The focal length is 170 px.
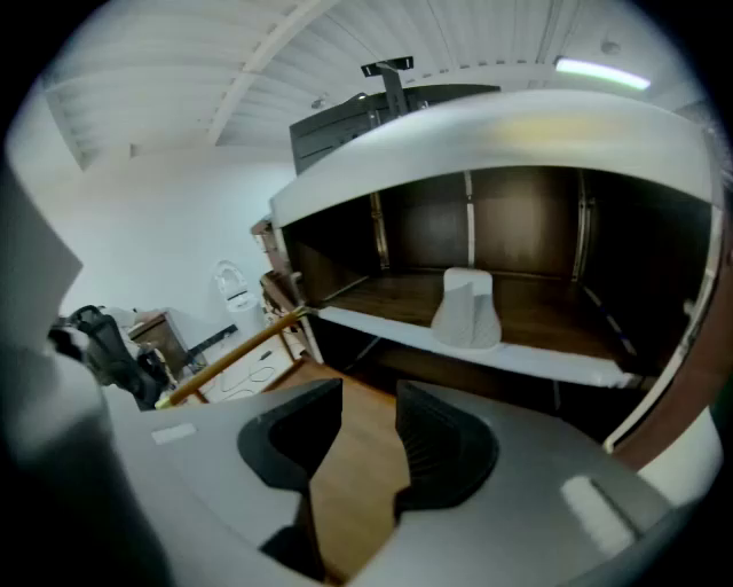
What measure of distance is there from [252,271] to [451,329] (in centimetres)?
253.9

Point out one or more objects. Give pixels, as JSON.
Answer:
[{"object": "dark shelf", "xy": [551, 321]}, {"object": "pale grey soft slipper", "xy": [467, 308]}]

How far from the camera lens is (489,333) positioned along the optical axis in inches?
9.17

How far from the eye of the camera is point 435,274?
0.555m

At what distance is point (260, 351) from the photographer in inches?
61.23

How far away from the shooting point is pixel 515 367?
0.625 ft

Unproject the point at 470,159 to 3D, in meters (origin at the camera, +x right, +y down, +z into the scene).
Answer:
(0.094, -0.123, 0.123)

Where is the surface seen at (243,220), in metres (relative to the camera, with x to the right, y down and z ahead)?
(-1.666, -0.962, 1.923)

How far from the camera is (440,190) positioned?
1.600 feet

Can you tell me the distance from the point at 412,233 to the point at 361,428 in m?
0.609

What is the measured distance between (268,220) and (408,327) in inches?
17.12

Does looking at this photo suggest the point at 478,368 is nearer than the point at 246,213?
Yes

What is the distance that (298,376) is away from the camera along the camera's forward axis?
388 mm

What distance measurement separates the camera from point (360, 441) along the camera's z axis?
0.231m

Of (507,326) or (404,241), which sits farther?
(404,241)

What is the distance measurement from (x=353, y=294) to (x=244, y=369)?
59.81 inches

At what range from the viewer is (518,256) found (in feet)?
1.375

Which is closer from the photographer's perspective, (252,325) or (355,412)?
(355,412)
